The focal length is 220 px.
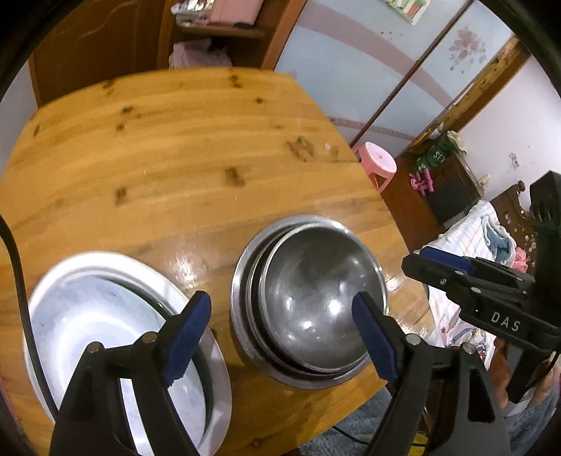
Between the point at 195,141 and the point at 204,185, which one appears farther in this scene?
the point at 195,141

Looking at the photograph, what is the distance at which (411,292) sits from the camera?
0.923 feet

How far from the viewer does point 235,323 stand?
0.449 ft

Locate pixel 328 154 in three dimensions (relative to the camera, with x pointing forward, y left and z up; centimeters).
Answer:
(33.6, -8.2, 13.9)

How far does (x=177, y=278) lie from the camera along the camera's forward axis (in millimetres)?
185

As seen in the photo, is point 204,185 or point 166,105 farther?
point 166,105

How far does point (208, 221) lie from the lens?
0.718 ft

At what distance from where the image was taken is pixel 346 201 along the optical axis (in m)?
0.304

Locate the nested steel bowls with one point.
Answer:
(316, 298)

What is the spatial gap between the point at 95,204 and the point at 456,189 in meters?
2.327

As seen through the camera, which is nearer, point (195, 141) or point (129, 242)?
point (129, 242)

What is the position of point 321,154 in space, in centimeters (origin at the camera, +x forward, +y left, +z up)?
(33.0, -6.9, 13.5)

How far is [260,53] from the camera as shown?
1.834 ft

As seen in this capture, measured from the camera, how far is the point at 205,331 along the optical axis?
0.159m

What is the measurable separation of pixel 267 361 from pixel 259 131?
305mm

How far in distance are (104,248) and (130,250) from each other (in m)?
0.032

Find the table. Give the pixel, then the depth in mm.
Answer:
(175, 158), 235 mm

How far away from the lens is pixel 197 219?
216mm

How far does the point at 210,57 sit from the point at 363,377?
1.205 meters
